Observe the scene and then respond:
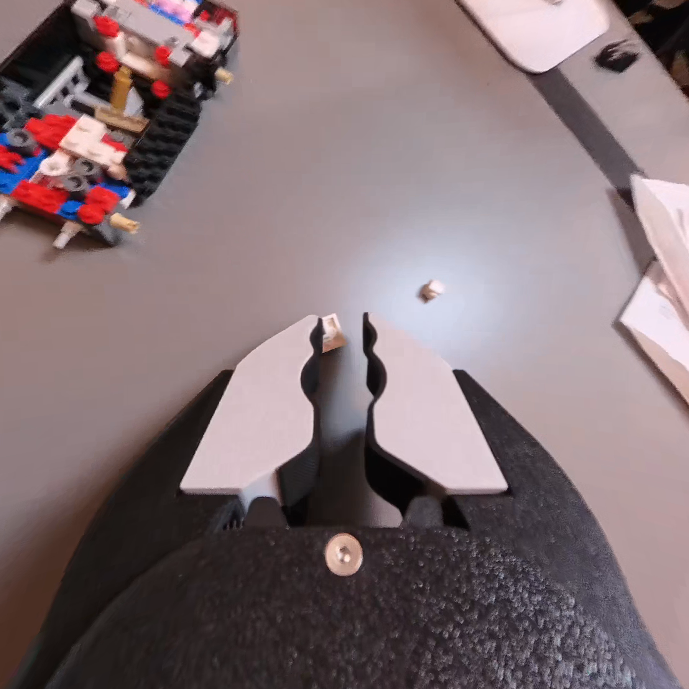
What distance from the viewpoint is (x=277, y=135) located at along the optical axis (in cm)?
16.9

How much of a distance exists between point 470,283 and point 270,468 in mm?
163

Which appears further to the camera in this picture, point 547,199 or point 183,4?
point 547,199

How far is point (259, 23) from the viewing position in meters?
0.18

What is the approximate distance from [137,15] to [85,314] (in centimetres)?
13.6

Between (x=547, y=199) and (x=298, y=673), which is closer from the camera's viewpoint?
(x=298, y=673)

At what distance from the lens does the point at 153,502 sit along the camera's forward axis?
0.06 m

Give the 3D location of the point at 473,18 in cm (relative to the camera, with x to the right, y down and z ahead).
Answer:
(10.3, -26.2, 24.2)

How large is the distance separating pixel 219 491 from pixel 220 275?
0.356ft

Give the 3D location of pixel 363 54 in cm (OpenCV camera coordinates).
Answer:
(1.3, -19.3, 20.0)

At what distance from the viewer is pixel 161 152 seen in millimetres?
135

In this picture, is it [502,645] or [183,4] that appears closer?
[502,645]

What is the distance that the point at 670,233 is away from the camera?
218mm

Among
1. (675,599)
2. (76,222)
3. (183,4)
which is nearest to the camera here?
(76,222)

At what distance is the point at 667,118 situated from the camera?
0.965 feet

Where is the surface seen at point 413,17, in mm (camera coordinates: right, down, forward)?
(50, -241, 221)

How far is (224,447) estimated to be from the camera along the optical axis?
7.2cm

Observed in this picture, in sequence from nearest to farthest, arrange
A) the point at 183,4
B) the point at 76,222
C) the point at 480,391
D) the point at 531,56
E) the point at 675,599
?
the point at 480,391, the point at 76,222, the point at 183,4, the point at 675,599, the point at 531,56

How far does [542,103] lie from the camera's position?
243mm

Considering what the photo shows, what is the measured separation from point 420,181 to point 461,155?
4.3 cm

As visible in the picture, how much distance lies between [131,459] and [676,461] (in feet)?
1.01

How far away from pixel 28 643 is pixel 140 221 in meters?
0.16

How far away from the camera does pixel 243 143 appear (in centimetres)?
16.3
